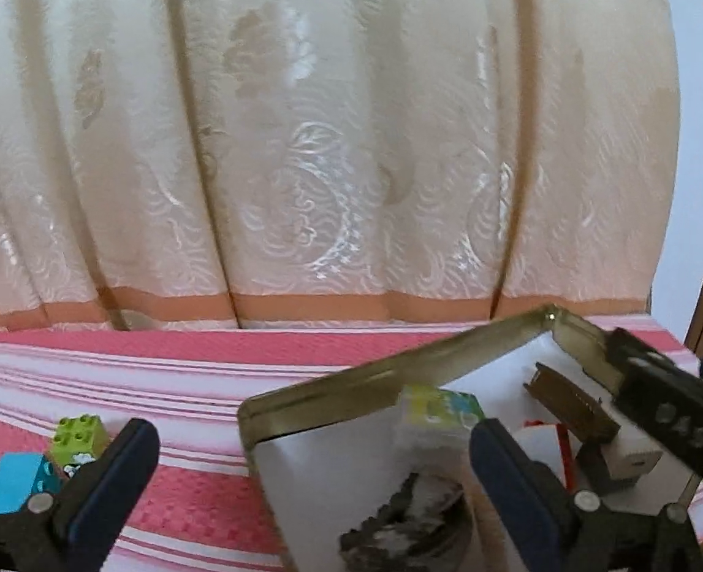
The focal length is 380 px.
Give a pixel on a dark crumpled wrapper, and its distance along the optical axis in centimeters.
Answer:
(404, 534), 13.0 centimeters

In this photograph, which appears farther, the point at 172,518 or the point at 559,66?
the point at 559,66

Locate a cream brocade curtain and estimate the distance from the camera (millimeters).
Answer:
(263, 140), 295 millimeters

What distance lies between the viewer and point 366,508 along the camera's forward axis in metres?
0.18

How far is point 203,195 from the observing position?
31.3 cm

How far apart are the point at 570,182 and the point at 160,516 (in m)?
0.42

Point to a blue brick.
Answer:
[16, 482]

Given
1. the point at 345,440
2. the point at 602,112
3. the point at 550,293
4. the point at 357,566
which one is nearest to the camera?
the point at 357,566

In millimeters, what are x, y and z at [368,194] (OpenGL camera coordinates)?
(15, 79, -318)

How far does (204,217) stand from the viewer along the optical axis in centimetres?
31.7

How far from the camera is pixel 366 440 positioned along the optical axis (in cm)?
22.2

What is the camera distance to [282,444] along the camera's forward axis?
0.689 feet

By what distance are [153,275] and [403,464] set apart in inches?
11.49

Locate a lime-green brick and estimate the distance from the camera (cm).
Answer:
(81, 438), 16.5 cm

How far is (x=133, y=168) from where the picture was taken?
11.17 inches

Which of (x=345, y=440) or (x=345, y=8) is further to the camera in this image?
(x=345, y=8)

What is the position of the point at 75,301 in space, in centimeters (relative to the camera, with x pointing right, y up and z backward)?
(-30.3, -1.2, -33.2)

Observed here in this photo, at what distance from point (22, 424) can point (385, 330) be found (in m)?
0.35

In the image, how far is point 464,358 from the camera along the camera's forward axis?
0.900 feet

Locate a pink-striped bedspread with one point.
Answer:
(176, 380)

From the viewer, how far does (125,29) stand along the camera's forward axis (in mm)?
221

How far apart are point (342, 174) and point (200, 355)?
0.20 meters

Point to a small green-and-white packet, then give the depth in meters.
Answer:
(437, 413), 0.186 meters
